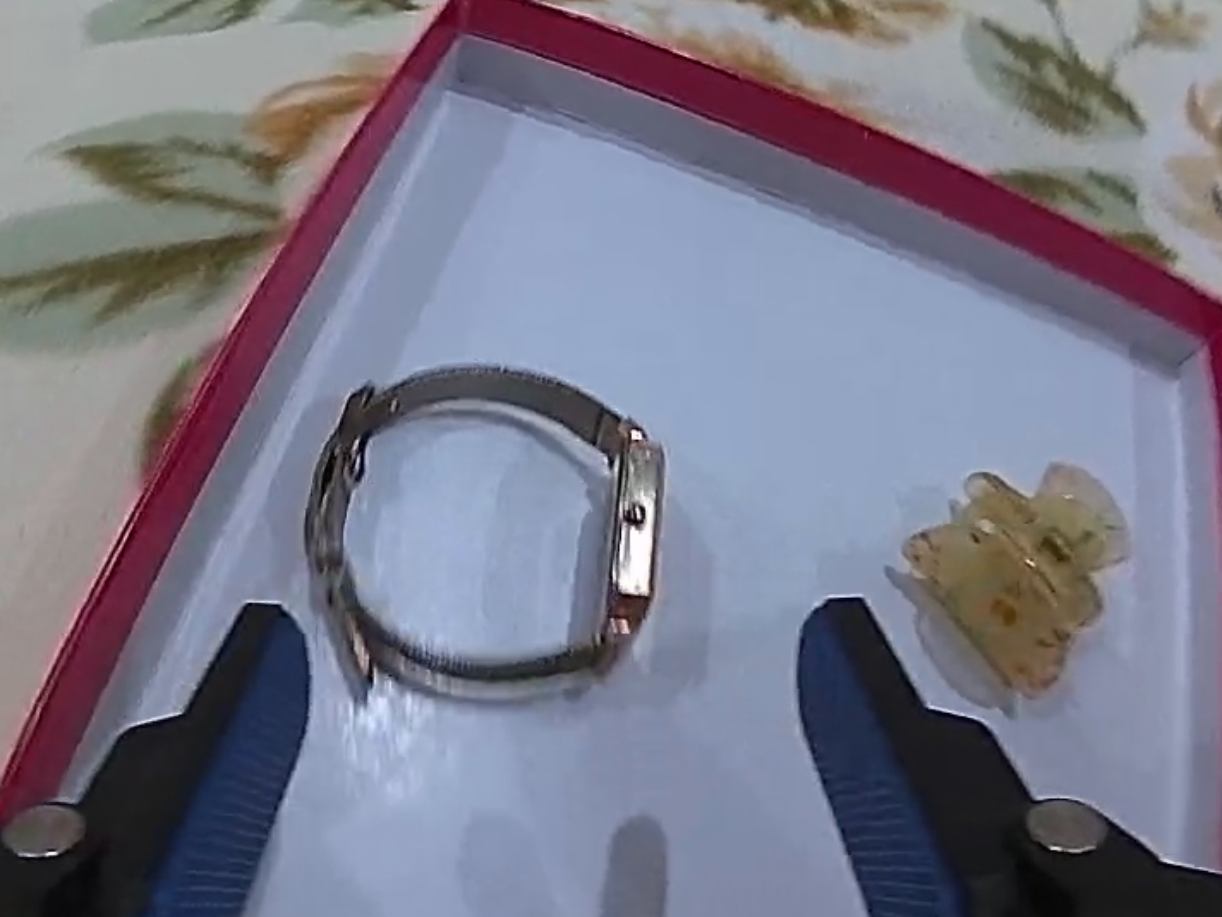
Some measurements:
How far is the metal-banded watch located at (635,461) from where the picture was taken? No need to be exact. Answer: Approximately 17 centimetres.
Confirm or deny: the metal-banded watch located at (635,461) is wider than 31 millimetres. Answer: Yes.
